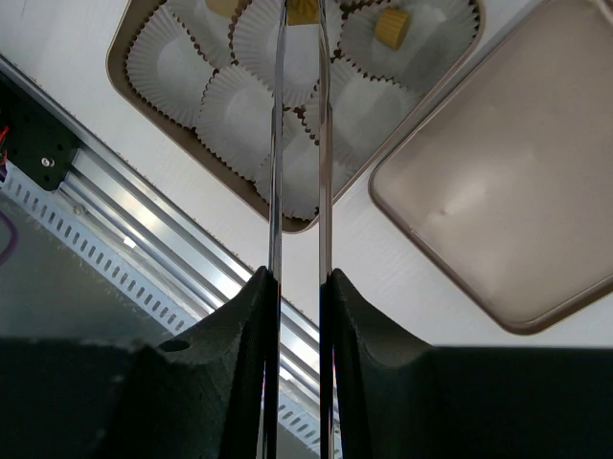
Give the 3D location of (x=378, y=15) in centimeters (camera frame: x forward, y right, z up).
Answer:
(23.5, 4.5, 13.5)

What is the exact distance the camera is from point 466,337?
323mm

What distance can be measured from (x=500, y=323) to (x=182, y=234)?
29.3cm

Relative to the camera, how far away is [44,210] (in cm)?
39.2

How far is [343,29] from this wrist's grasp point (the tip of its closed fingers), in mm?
171

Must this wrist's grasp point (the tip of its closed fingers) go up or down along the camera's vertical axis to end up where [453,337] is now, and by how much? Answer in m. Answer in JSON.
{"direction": "down", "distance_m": 0.076}

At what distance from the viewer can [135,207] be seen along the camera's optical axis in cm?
36.2

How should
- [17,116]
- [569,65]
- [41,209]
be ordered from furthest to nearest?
[41,209]
[17,116]
[569,65]

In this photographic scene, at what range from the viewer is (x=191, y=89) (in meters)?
0.30

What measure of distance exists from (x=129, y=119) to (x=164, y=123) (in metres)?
0.08

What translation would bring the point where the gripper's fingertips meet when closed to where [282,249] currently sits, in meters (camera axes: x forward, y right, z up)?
(0.188, -0.020, 0.000)

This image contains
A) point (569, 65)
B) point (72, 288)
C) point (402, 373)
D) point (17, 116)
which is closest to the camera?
point (402, 373)

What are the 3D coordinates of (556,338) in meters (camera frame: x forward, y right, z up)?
(0.302, 0.202, -0.089)

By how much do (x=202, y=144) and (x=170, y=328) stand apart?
22.2 cm

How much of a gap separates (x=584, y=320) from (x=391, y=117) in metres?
0.22

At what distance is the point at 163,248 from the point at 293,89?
0.682 ft

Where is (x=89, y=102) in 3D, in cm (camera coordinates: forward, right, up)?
(33.3, -19.6, 11.3)

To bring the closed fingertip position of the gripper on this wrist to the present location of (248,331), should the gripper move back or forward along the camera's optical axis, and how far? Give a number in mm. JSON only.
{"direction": "back", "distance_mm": 63}

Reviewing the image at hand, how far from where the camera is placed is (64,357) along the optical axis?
0.03 metres

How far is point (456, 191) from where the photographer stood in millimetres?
281

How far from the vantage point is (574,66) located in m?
0.23

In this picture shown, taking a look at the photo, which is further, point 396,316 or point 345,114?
point 396,316

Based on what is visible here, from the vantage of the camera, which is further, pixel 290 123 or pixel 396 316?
pixel 396 316

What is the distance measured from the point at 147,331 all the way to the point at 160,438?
41.8cm

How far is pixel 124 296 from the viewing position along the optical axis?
0.41 m

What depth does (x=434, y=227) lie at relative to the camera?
296mm

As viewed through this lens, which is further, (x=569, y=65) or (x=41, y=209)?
(x=41, y=209)
